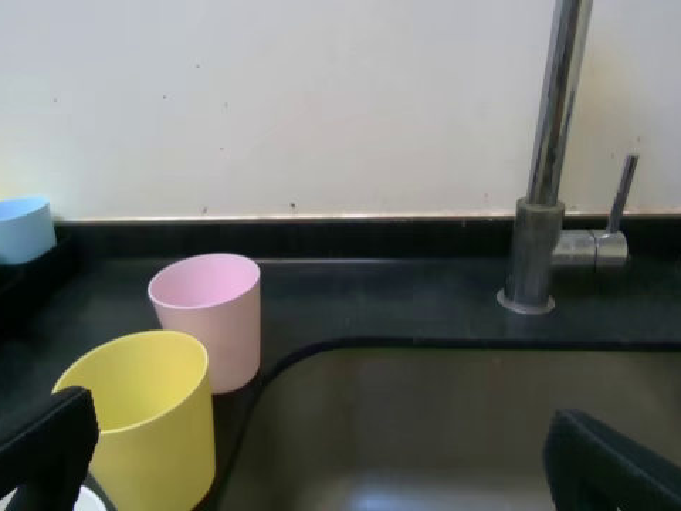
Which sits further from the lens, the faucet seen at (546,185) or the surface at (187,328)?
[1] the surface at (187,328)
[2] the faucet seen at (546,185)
[2] the faucet seen at (546,185)
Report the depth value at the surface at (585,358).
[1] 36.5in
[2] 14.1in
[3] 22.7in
[2] 14.1in
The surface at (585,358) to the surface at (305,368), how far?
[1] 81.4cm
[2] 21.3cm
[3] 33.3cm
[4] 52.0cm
[2] 21.3cm
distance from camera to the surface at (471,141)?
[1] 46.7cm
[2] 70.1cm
[1] 46.7cm
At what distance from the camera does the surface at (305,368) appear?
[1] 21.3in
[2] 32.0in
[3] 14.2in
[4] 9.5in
[3] 14.2in
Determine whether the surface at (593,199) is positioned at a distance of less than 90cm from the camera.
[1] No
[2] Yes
[2] Yes
